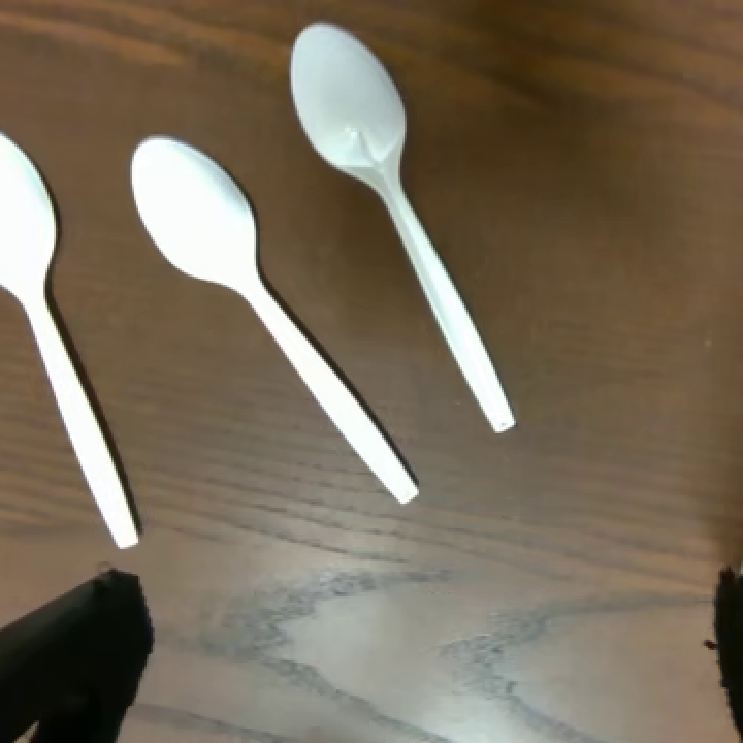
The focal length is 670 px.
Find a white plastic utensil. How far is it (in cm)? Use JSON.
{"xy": [3, 217], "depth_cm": 25.2}
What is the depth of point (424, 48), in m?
0.252
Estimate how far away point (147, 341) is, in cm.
25.6
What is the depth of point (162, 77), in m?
0.251
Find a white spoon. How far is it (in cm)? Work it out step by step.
Location: (197, 213)
Opposite edges: (145, 143), (402, 502)
Apparent size = √((402 - 145)² + (502 - 143)²) = 442 px
Physical size ≈ 16.8 cm
Depth = focal length × physical size / apparent size = 670 × 16.8 / 442 = 25.5 cm
